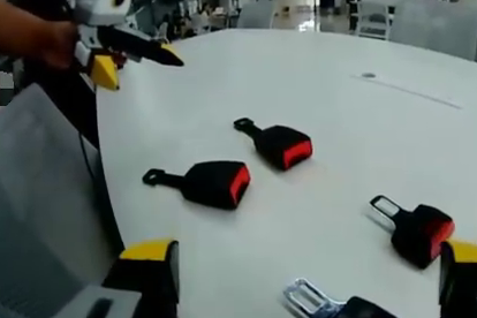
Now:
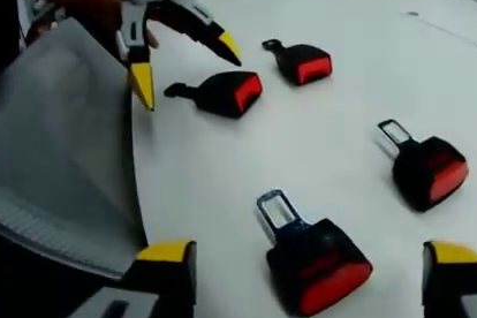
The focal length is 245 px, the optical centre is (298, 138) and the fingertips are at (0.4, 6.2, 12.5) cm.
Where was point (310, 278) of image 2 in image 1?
out of view
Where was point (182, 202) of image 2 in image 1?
[201, 301]
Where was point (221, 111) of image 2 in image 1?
[213, 203]
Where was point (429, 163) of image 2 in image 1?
[425, 229]
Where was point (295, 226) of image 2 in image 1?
[327, 308]
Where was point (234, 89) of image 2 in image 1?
[228, 183]
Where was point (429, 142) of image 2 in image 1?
[418, 210]
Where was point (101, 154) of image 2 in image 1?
[81, 248]
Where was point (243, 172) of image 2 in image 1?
[254, 264]
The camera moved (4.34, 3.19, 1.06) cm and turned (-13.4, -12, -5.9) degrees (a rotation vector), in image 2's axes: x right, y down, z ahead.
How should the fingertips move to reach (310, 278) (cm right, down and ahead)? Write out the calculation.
In image 1: out of view, so can't triangulate
Depth by eye ≈ 11.0 cm
Right of the camera ≈ 0.6 cm
Down from the camera ≈ 7.2 cm
From the fingertips = (right, down, depth) - fingertips = (0.6, 7.2, 11.0) - (0.4, 6.2, 12.5) = (0.2, 1.0, -1.5) cm
If I closed now, would that point be between the fingertips? yes
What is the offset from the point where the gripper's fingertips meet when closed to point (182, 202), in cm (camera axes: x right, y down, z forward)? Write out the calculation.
In image 1: (201, 301)
Lens distortion: too large to triangulate
Depth by eye ≈ 18.6 cm
Right of the camera ≈ -9.8 cm
Down from the camera ≈ 5.4 cm
From the fingertips = (right, down, depth) - fingertips = (-9.8, 5.4, 18.6) - (0.4, 6.2, 12.5) = (-10.2, -0.8, 6.1) cm
If I closed now, would that point be between the fingertips? no
